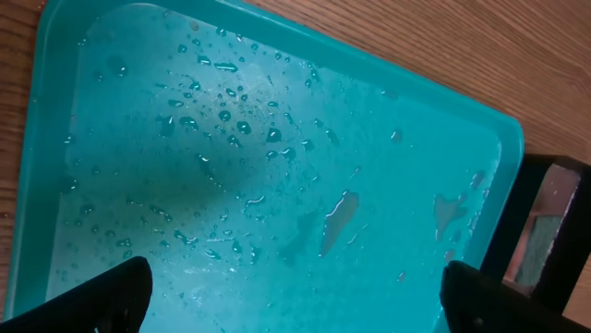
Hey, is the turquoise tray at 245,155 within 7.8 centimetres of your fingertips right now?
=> No.
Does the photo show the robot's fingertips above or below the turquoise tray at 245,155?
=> Below.
